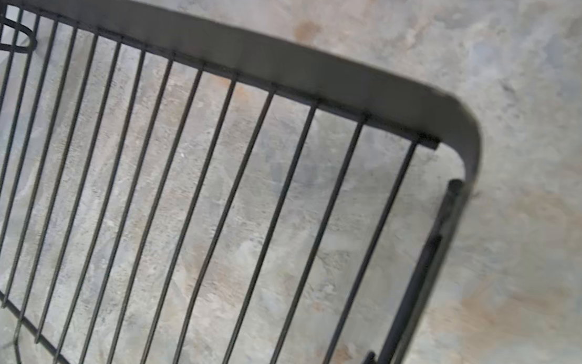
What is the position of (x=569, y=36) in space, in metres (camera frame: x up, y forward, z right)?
(0.043, 0.114, 0.088)

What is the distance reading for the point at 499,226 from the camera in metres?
0.118

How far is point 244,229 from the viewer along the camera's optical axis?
0.158m

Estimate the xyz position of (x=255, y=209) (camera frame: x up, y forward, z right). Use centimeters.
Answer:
(-1.1, 15.6, -1.6)

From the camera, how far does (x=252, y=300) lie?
0.507 feet

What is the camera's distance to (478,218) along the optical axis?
0.395 feet

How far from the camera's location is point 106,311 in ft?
0.621

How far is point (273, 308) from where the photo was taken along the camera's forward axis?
0.493 ft

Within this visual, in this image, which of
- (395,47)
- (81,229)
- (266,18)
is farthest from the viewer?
(81,229)

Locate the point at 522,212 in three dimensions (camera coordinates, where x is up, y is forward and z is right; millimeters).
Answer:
(-9, 115, 75)

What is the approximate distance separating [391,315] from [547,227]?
0.058 m

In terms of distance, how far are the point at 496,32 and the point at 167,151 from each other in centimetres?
14.6

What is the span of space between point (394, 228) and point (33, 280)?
0.220 metres

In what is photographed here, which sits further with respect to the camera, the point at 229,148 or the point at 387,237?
the point at 229,148

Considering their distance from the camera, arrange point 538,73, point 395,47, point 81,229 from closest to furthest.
point 538,73, point 395,47, point 81,229

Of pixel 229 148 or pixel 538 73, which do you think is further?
pixel 229 148

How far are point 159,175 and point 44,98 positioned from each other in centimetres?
11.1

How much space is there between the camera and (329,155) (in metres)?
0.144

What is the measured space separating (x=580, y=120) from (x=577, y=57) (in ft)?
0.061

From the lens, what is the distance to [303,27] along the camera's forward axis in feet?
0.505

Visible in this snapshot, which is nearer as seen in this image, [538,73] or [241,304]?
[538,73]

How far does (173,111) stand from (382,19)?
10.5 centimetres

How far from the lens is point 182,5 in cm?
18.3
